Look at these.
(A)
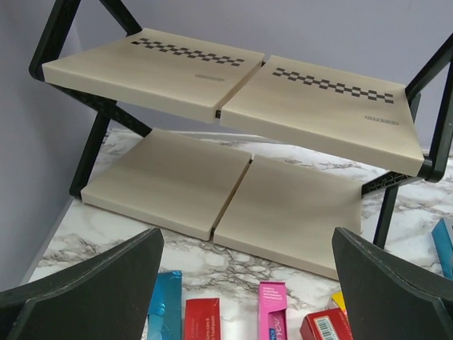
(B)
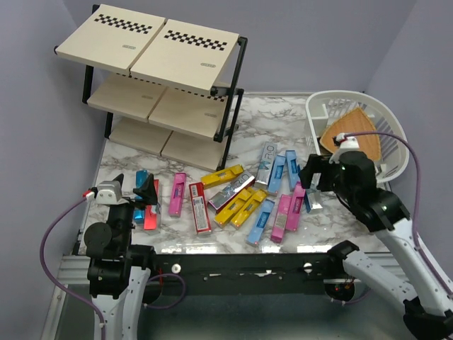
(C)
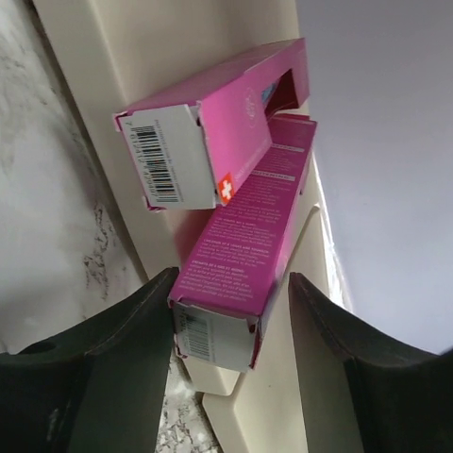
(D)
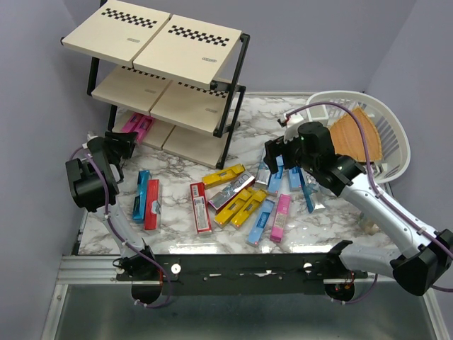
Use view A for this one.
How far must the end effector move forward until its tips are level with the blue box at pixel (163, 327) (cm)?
Looks like 3 cm.

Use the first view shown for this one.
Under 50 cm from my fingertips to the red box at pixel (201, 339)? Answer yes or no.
yes

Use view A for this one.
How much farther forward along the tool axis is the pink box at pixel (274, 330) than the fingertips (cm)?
Looks like 4 cm.

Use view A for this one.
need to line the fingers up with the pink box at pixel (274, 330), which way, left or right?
Pretty sure it's right.

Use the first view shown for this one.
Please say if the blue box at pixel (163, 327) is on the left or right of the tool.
The blue box at pixel (163, 327)? left.

